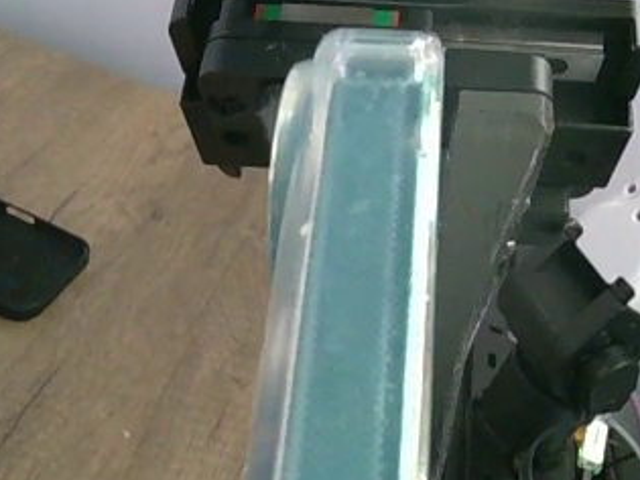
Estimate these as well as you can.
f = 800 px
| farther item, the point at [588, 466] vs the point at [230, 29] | the point at [588, 466] |
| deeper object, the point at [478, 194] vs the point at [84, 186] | the point at [84, 186] |
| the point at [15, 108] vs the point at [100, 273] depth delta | 108 millimeters |
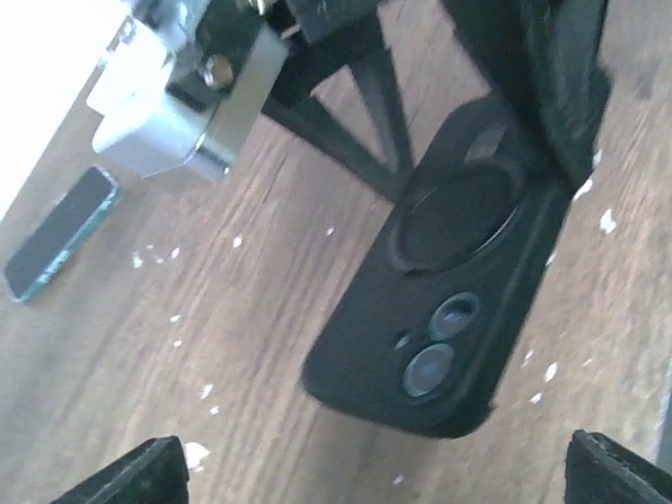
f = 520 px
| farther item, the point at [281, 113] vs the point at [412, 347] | the point at [281, 113] |
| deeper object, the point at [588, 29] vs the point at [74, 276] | the point at [74, 276] |
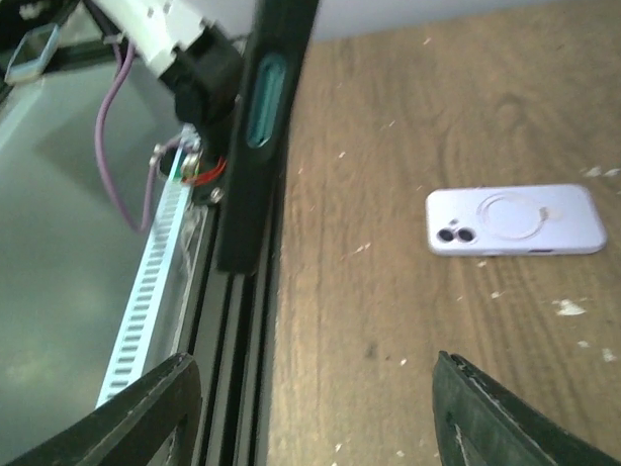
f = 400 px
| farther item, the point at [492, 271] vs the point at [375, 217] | the point at [375, 217] |
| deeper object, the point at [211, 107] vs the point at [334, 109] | the point at [334, 109] |
